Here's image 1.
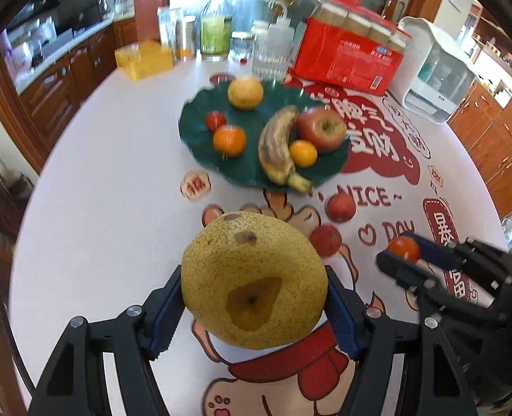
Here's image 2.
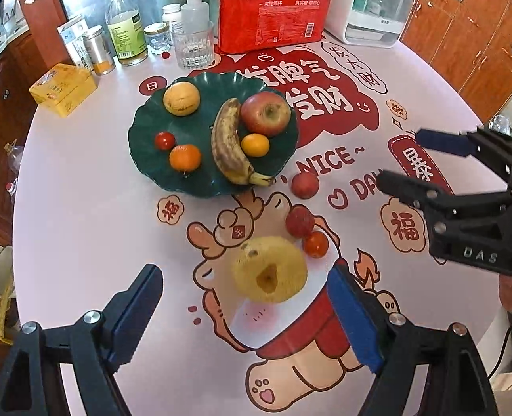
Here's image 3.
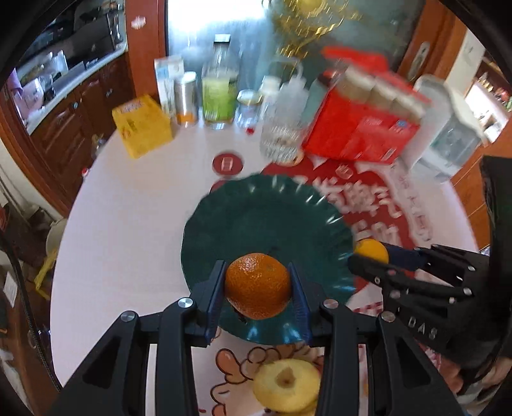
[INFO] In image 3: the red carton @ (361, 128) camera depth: 0.31 metres
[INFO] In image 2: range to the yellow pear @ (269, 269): 0.22 metres
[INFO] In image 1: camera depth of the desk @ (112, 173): 0.24 metres
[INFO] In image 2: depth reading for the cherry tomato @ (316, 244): 0.26 metres
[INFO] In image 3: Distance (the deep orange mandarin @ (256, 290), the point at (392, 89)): 0.42 metres
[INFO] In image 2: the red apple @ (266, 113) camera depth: 0.30 metres
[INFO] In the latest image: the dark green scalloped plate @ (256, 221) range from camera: 0.28 metres
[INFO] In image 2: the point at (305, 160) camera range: 0.33 metres
